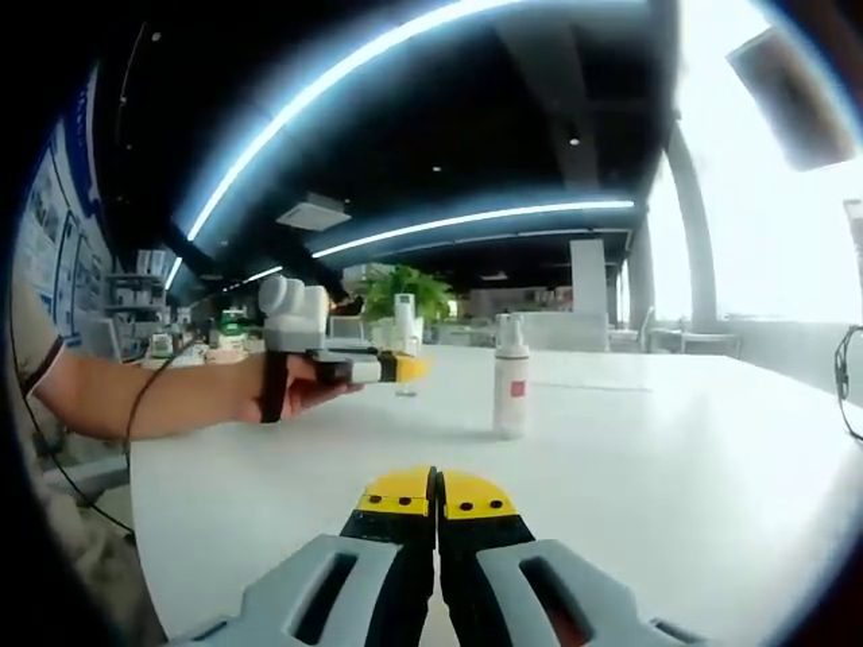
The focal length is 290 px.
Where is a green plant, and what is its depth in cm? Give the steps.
Location: (433, 295)
Edges: (365, 290), (450, 294)
Apparent span = √((450 - 365)² + (294 - 290)²) = 85 px
Real span ≈ 29.0 cm
Depth = focal length · real span / apparent span = 290 · 29.0 / 85 = 98.9 cm
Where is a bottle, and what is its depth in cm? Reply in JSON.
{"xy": [510, 421], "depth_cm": 26.9}
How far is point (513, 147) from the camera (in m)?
2.351
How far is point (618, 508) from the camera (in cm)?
13.1
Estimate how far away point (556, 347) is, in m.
1.126
